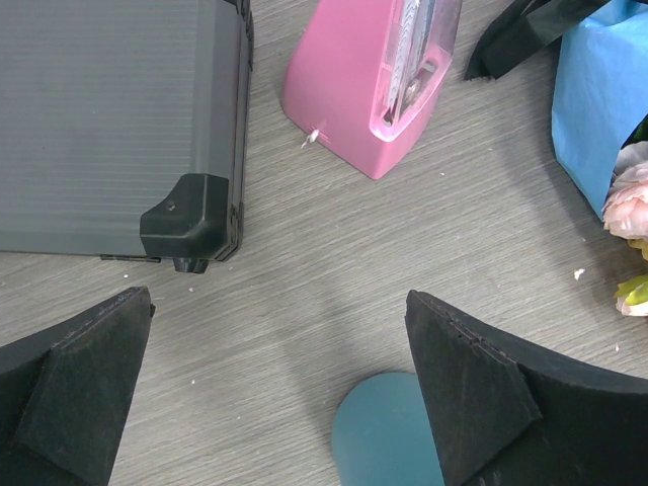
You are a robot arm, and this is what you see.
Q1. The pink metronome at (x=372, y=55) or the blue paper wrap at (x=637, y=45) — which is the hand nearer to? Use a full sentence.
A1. Measured against the pink metronome at (x=372, y=55) and the blue paper wrap at (x=637, y=45), the gripper tips sit closer to the pink metronome.

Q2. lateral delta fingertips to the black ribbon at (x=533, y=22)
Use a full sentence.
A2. The left/right displacement of the black ribbon at (x=533, y=22) relative to the tool tip is 7.0 inches to the right.

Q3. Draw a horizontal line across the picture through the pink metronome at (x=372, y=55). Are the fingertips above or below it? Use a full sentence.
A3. In the picture, the fingertips are below the pink metronome at (x=372, y=55).

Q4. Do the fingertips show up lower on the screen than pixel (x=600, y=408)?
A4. No.

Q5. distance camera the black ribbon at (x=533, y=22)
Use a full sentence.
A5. The black ribbon at (x=533, y=22) lies at roughly 12.0 inches from the camera.

